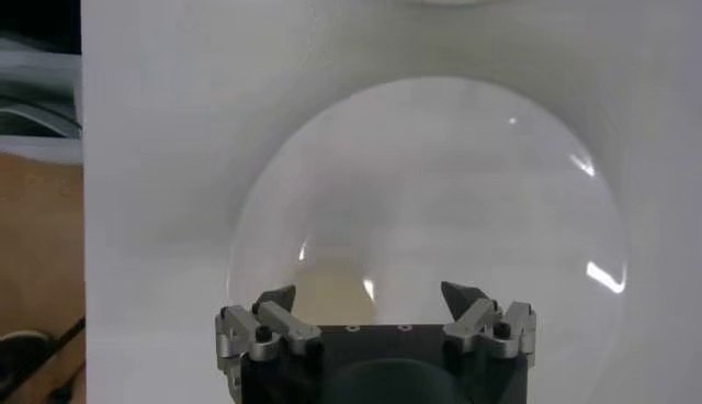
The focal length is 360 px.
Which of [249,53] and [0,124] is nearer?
[249,53]

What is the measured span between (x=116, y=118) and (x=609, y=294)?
428 mm

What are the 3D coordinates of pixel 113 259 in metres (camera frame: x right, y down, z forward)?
(-0.187, 0.039, 0.278)

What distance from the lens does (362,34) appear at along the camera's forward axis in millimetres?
279

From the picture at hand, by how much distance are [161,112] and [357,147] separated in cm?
15.1

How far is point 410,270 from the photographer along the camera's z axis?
295 mm

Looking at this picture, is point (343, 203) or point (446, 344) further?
point (343, 203)

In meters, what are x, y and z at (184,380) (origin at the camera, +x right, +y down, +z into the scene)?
(-0.137, 0.138, 0.289)

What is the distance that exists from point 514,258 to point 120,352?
0.33m

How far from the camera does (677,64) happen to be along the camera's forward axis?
301 millimetres

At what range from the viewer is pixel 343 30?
27.7 centimetres

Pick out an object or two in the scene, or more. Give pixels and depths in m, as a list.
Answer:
- plate (472, 197): 0.292 m

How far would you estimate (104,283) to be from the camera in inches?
10.98

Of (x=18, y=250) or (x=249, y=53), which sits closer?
(x=249, y=53)

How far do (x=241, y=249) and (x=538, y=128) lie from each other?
0.794ft

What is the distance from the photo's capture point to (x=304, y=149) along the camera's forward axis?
0.26 m

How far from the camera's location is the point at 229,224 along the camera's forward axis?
0.929 ft

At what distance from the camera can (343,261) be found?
0.947 feet
